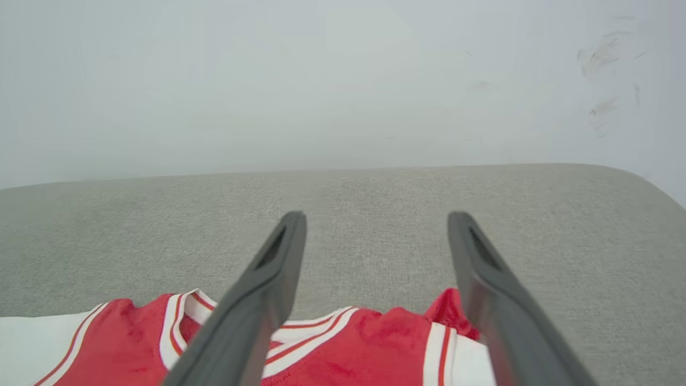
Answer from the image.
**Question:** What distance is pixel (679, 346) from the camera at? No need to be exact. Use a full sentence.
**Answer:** From the viewpoint of this photo, pixel (679, 346) is 23 cm away.

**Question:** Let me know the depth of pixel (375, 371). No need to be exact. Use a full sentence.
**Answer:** The image puts pixel (375, 371) at a depth of 21 cm.

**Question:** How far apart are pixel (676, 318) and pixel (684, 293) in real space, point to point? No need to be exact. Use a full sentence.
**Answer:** Pixel (676, 318) and pixel (684, 293) are 3 cm apart.

